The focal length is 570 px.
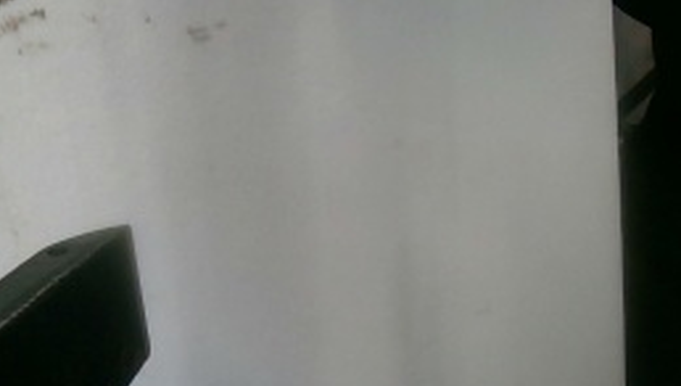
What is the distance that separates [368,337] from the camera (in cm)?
25.3

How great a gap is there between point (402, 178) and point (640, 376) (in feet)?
0.848

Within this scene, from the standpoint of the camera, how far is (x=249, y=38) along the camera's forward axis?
0.235m

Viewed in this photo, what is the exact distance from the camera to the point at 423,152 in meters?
0.238

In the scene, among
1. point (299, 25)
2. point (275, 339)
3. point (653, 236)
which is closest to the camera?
point (299, 25)

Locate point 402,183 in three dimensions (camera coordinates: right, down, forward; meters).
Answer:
(0.026, -0.004, 0.241)

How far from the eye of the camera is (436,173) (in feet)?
0.783

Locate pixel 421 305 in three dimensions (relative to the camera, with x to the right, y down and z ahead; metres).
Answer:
(0.036, 0.049, 0.249)

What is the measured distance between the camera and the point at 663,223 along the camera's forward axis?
362 mm

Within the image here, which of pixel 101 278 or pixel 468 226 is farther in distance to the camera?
pixel 468 226

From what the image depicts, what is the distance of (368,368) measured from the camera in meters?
0.256

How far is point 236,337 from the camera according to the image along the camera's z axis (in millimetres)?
258

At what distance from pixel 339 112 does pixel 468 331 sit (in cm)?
11.1

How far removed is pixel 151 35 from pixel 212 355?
0.140 meters

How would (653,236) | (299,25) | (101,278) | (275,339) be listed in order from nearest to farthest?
(101,278), (299,25), (275,339), (653,236)

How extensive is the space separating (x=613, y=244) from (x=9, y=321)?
9.10 inches

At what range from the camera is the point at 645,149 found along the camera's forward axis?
36.7 centimetres

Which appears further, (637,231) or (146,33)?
(637,231)

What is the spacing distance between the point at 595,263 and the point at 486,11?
0.374ft

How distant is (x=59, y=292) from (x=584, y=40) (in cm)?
21.4

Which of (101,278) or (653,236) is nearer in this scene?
(101,278)

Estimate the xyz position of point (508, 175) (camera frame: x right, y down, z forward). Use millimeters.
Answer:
(70, -7, 237)

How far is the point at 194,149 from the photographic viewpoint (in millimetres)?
245
